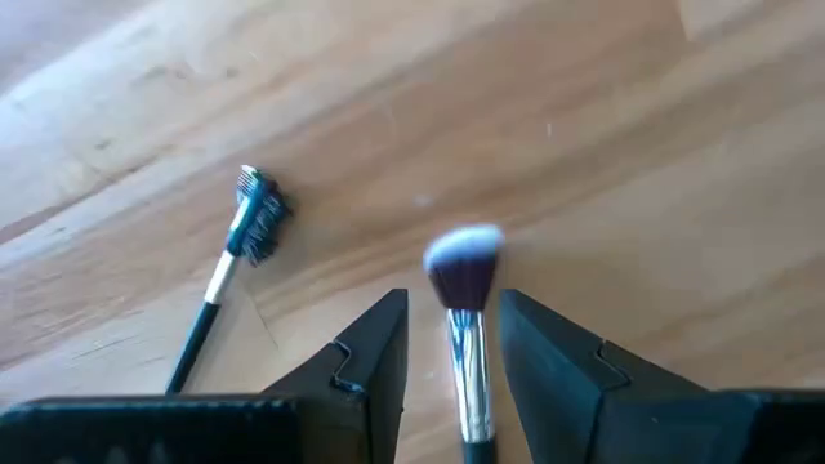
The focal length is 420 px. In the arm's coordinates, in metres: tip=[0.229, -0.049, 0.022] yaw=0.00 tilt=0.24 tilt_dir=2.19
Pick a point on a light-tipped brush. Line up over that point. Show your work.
Light-tipped brush: pixel (462, 253)
Spot straight below the gripper: (465, 273)
Gap right in the image ≈ -0.002 m
Gap up in the image ≈ 0.006 m
Image right, in the arm's axes = (cos(yaw), sin(yaw)) = (cos(0.00), sin(0.00)) = (1.000, 0.000)
Image up, in the arm's axes = (-sin(yaw), cos(yaw)) = (0.000, 1.000)
Move = gap right * image right + gap up * image up = -0.002 * (1.000, 0.000) + 0.006 * (0.000, 1.000) = (-0.002, 0.006) m
Target = tip + move = (0.229, -0.049) + (-0.002, 0.006) = (0.227, -0.043) m
Distance to move = sqrt((-0.002)^2 + 0.006^2) = 0.006 m
Lined up before moving (within 0.02 m)? 0.006 < 0.02, so yes
